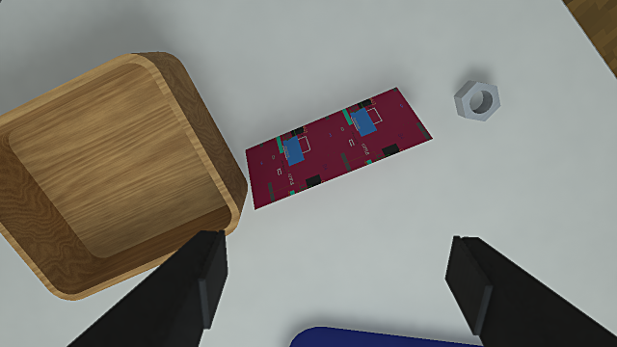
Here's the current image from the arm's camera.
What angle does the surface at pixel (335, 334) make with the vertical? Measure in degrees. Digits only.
0
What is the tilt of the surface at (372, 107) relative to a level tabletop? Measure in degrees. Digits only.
62
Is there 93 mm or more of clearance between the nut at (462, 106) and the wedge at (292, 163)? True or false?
false
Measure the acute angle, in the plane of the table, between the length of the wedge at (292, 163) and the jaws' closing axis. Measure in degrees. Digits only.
24
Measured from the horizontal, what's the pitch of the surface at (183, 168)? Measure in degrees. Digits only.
0
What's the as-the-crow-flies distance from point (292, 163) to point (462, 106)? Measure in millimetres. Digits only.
159
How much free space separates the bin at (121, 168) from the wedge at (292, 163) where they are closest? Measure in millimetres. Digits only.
12
